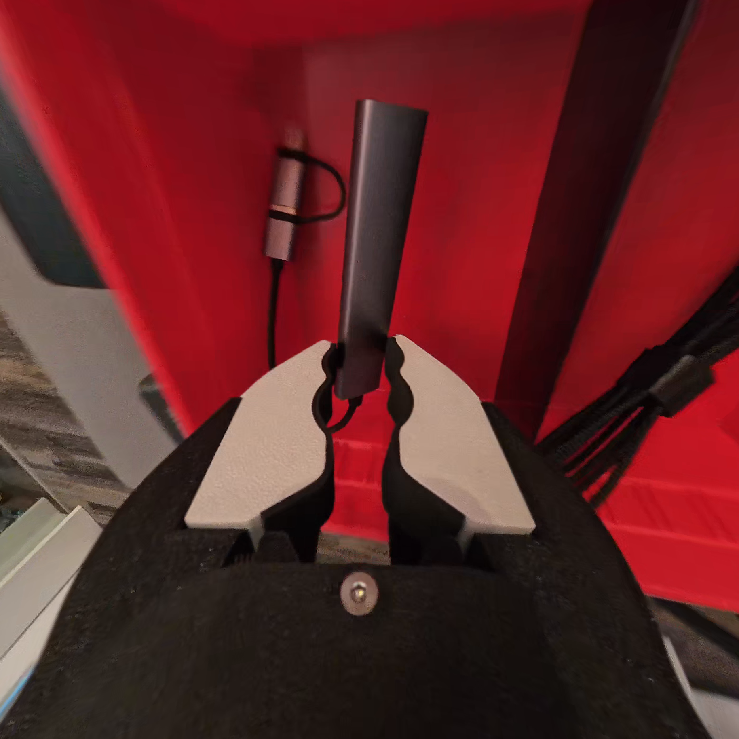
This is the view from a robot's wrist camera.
[INFO] camera-to-spot at pixel 412,261 distance: 0.18 m
[INFO] the spot at pixel 147,101 depth: 0.10 m
[INFO] the spot at pixel 644,1-to-spot at pixel 666,477 depth gap: 0.09 m
[INFO] depth reading for the spot at pixel 224,492: 0.07 m
[INFO] the spot at pixel 362,391 range from camera: 0.14 m
[INFO] the spot at pixel 277,452 z-depth: 0.08 m
[INFO] spatial distance the spot at pixel 666,477 to the spot at pixel 412,261: 0.18 m
